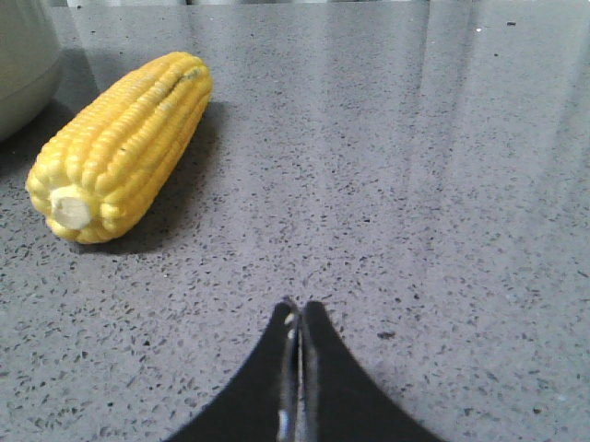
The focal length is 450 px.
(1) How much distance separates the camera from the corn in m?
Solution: Approx. 0.185m
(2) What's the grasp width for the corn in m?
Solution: Approx. 0.048m
